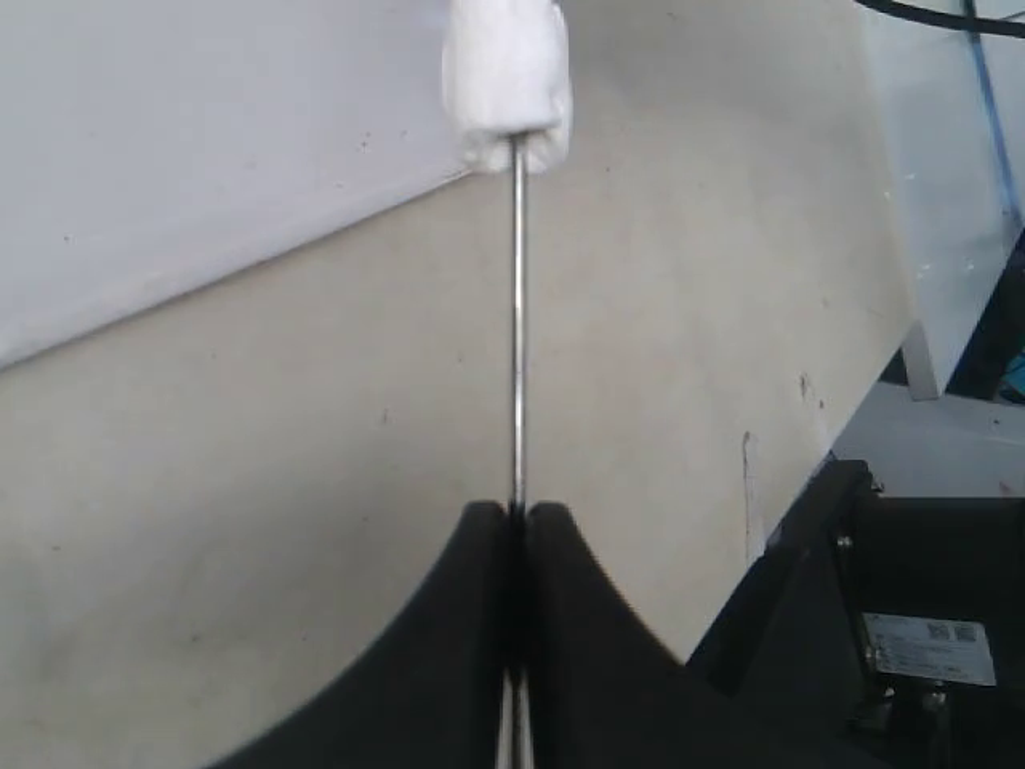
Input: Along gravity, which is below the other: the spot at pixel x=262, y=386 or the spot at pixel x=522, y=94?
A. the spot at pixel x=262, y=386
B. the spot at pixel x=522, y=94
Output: A
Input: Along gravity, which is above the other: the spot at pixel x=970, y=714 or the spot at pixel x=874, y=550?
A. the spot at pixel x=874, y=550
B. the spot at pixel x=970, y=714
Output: B
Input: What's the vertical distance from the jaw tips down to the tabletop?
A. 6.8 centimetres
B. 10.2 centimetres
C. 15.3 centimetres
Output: B
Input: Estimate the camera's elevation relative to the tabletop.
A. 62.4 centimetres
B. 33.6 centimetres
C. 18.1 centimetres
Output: C
